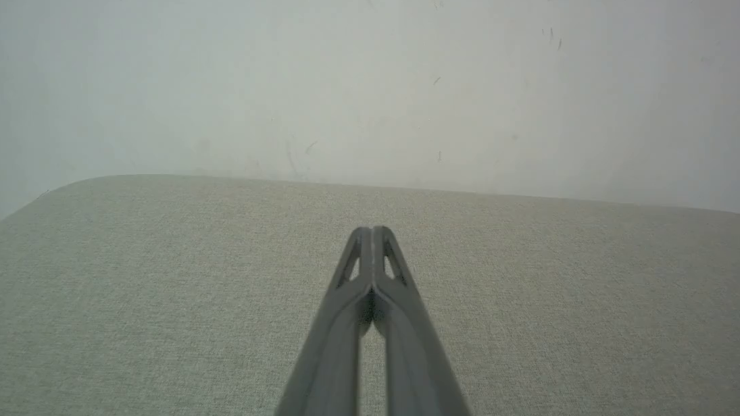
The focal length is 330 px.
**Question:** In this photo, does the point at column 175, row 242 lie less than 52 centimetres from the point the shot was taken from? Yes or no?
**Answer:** yes

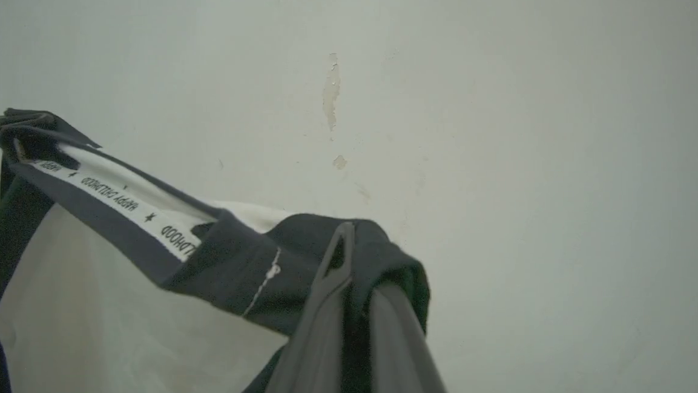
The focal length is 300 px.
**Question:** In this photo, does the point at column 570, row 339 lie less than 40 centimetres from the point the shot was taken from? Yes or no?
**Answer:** yes

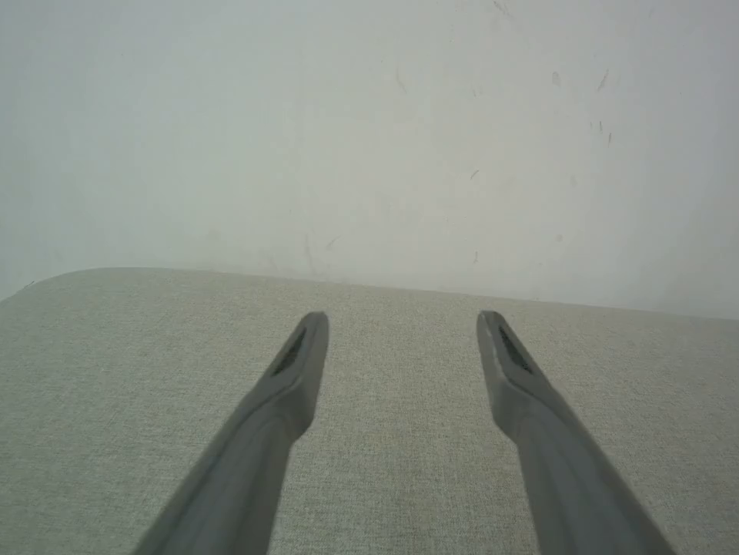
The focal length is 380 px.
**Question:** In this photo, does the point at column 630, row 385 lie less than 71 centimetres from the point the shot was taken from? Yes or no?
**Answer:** yes

